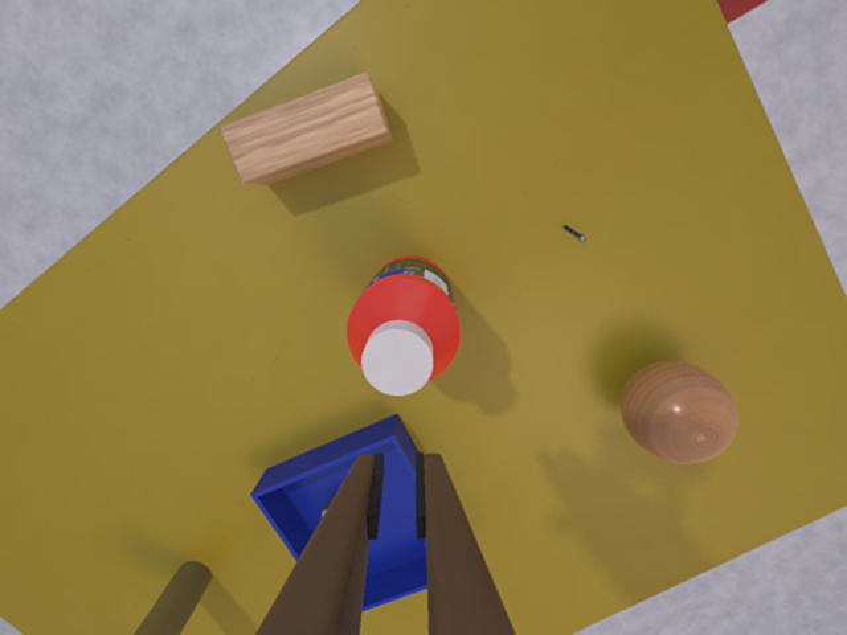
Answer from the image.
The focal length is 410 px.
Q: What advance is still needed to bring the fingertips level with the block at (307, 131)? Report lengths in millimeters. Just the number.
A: 156
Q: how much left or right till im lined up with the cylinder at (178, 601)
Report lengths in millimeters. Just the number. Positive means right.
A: -185
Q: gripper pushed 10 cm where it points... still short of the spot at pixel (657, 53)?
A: yes
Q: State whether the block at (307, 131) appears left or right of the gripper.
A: left
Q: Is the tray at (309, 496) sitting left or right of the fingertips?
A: left
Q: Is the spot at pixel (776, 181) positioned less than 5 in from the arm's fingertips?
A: no
